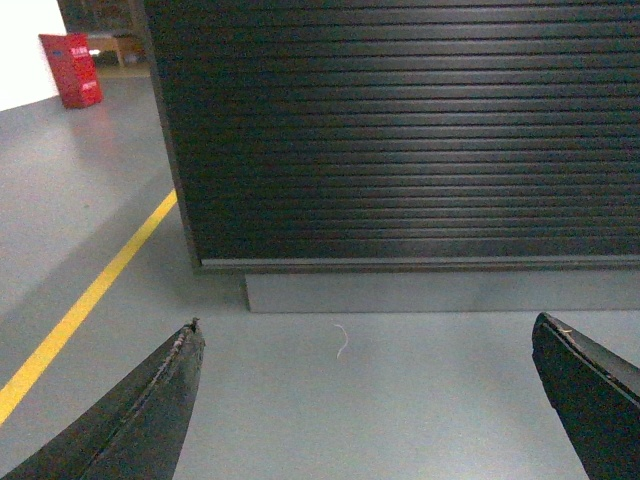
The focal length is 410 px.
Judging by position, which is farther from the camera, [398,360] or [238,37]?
[398,360]

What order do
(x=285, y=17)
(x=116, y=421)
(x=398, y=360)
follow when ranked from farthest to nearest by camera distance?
(x=398, y=360) > (x=285, y=17) > (x=116, y=421)

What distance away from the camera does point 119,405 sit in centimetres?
7.3

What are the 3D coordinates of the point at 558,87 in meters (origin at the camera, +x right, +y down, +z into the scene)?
(0.377, -0.268, 0.660)

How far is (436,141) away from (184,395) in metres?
0.694

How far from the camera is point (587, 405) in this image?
81 millimetres

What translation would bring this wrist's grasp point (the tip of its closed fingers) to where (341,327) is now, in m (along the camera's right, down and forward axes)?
(0.017, 0.149, 0.786)

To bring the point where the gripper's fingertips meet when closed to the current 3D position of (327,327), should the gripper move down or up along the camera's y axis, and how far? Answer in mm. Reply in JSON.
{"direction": "down", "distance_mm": 149}

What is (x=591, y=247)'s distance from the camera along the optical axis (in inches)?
31.63

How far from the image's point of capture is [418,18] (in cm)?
63.9

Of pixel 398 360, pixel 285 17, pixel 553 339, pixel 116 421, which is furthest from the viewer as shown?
pixel 398 360

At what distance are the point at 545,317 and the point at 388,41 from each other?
65.8 cm

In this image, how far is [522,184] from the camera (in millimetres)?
744

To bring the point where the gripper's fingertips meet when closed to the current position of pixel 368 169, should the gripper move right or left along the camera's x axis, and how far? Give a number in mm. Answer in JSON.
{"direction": "right", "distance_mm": 62}

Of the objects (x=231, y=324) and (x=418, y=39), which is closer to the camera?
(x=418, y=39)

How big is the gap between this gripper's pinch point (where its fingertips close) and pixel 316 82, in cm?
63.7

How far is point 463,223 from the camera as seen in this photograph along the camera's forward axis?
2.563 ft

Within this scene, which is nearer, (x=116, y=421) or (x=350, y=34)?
(x=116, y=421)

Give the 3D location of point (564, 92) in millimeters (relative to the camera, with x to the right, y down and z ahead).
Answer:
(389, -261, 664)

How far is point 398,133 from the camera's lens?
70.3 cm

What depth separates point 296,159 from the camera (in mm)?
727

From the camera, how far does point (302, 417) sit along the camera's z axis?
720 millimetres

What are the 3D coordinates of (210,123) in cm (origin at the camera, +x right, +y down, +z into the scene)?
(-20.7, -21.9, 69.8)

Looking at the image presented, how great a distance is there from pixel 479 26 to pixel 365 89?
0.205 metres

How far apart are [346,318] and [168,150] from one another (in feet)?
1.668

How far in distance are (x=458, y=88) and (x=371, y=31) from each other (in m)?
0.169

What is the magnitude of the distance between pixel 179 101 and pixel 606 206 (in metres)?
0.803
